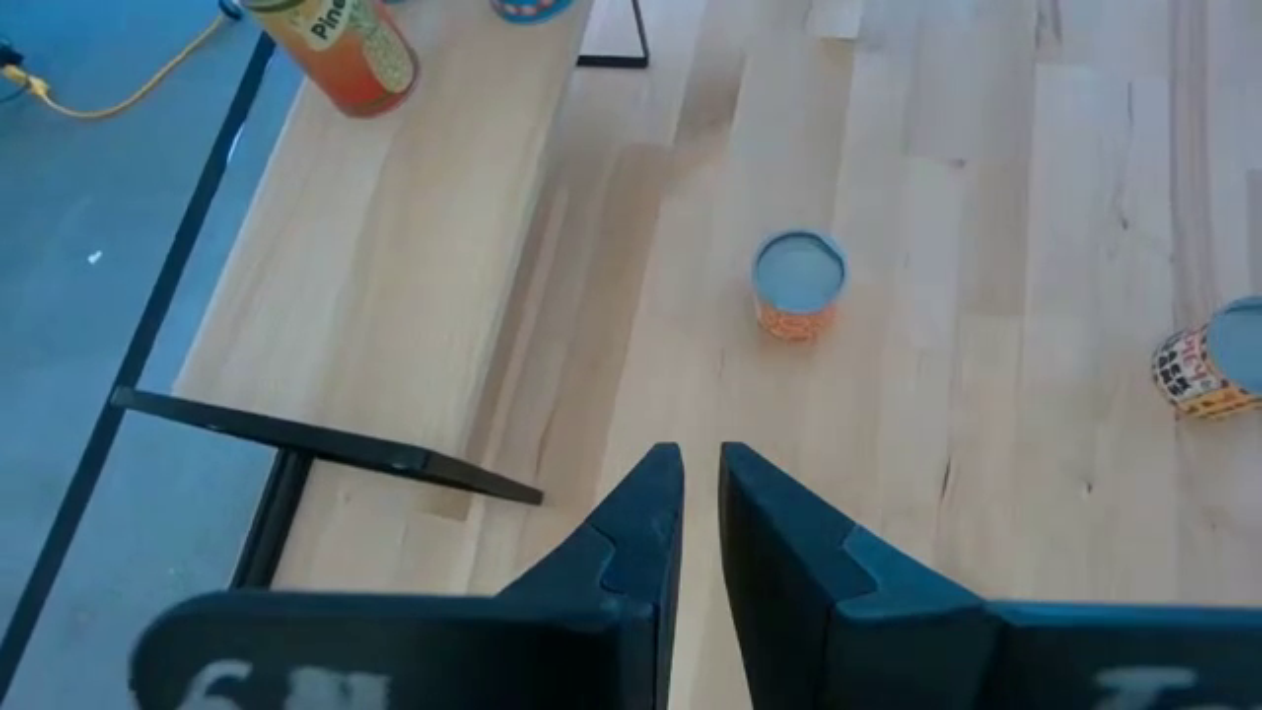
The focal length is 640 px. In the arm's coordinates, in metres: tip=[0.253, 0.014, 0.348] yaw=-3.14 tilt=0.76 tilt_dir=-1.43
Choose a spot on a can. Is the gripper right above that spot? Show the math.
Can: pixel (799, 263)
Where the gripper would land: (723, 592)
Offset right in the image ≈ 0.065 m
Offset up in the image ≈ 0.213 m
Image right, in the arm's axes = (cos(yaw), sin(yaw)) = (cos(-3.14), sin(-3.14)) = (-1.000, -0.002)
Image up, in the arm's axes = (-sin(yaw), cos(yaw)) = (0.002, -1.000)
Move = offset right × image right + offset up × image up = 0.065 × (-1.000, -0.002) + 0.213 × (0.002, -1.000) = (-0.065, -0.213) m
Goal = tip + move = (0.253, 0.014) + (-0.065, -0.213) = (0.188, -0.199) m
Length of the move = √((-0.065)² + (-0.213)²) = 0.223 m
Lined up (within 0.02 m)? 0.223 ≥ 0.02, so no
